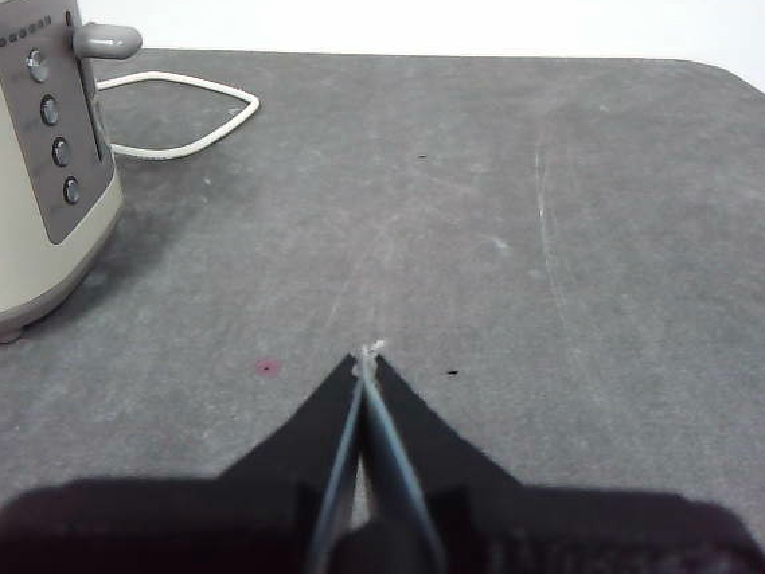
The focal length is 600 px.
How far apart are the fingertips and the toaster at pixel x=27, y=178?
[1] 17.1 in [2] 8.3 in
2

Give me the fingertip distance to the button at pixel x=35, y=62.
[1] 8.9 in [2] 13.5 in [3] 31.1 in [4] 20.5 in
1

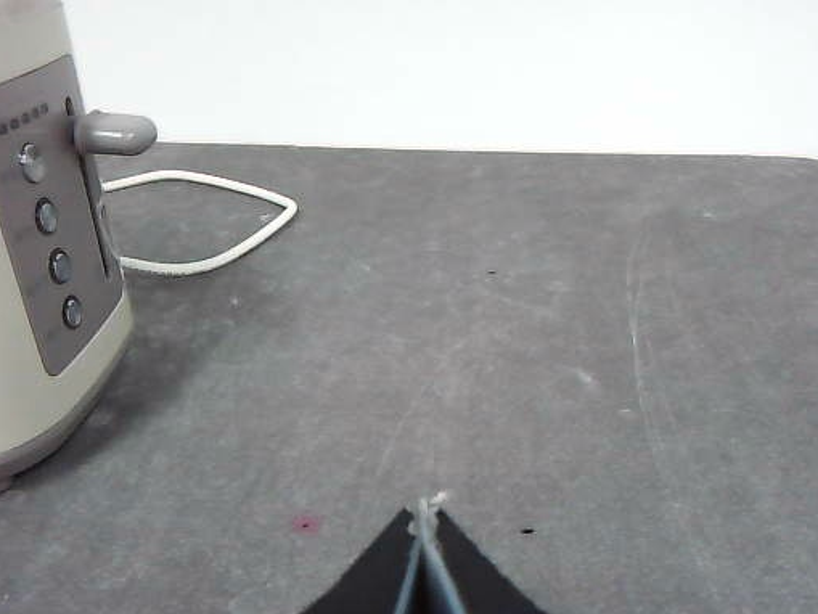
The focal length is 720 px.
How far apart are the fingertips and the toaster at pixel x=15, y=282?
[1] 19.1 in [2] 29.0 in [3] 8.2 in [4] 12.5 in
3

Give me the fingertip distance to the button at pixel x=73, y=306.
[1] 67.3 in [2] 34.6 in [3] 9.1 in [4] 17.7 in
3

